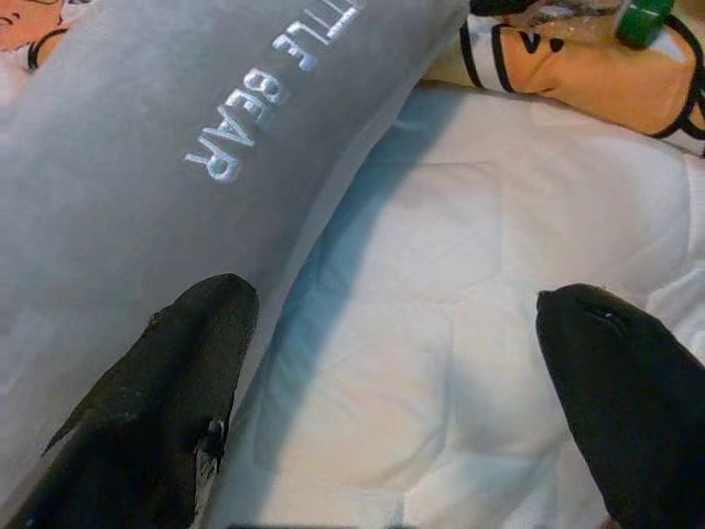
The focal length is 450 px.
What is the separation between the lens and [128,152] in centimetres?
19.0

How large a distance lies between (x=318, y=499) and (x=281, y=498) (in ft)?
0.075

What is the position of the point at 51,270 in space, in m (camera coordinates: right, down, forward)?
(-0.115, 0.003, 0.168)

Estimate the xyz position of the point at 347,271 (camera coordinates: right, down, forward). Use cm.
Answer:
(-0.5, 0.7, 30.1)

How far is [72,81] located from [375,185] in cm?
19.1

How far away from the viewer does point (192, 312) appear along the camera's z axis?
0.078m

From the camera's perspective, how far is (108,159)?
189 mm

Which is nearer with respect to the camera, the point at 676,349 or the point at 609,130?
the point at 676,349

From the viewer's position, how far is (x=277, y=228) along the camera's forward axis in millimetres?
212

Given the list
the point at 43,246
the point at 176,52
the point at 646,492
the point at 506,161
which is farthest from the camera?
the point at 506,161

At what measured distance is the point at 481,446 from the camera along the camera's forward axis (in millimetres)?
270

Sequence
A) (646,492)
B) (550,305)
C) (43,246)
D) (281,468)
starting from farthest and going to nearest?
1. (281,468)
2. (43,246)
3. (550,305)
4. (646,492)

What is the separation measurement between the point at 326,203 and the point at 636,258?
200 mm

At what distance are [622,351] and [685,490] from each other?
0.021m

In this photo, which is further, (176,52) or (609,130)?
(609,130)

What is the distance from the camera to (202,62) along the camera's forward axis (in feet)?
0.701

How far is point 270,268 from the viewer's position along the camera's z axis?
211 millimetres

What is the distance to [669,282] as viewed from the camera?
28.8 cm

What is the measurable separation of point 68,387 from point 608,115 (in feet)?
1.101

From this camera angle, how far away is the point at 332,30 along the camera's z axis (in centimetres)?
23.9

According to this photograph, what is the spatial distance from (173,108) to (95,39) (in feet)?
0.225

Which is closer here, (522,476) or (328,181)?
(328,181)

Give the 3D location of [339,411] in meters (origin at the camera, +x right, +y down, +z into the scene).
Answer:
(-0.009, 0.091, 0.273)
